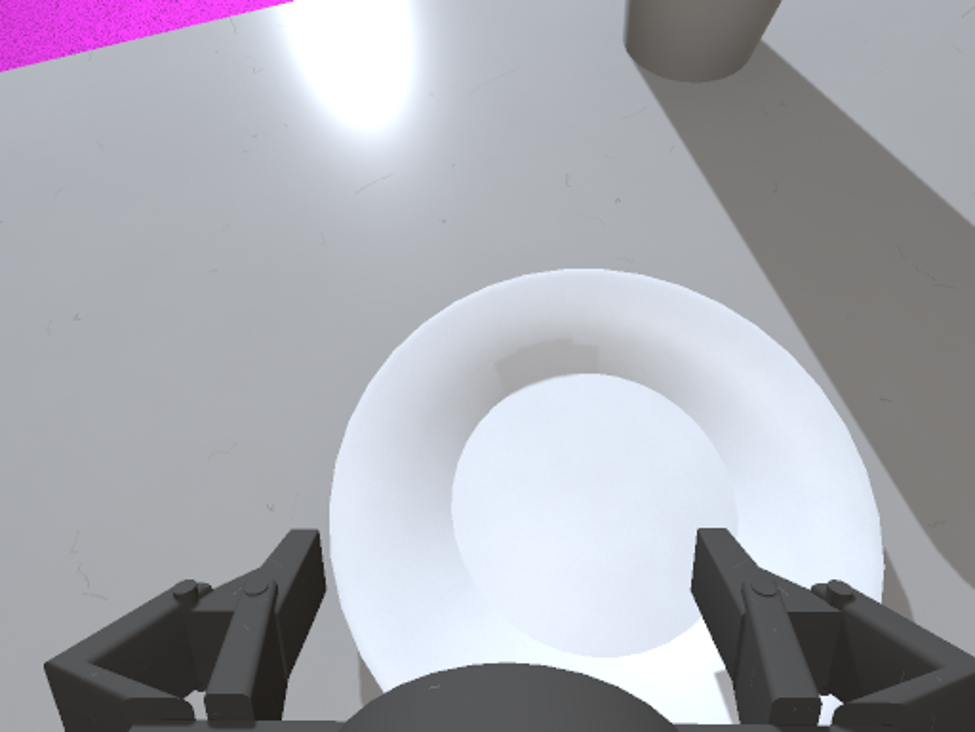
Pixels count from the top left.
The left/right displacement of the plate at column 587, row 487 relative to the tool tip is 2.4 cm to the right.
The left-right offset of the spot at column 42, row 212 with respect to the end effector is 18.7 cm to the left.
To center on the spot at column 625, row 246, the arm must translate right.
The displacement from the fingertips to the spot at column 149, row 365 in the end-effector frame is 12.4 cm to the left, 2.8 cm up and 6.6 cm forward.
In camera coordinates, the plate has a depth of 17.6 cm.
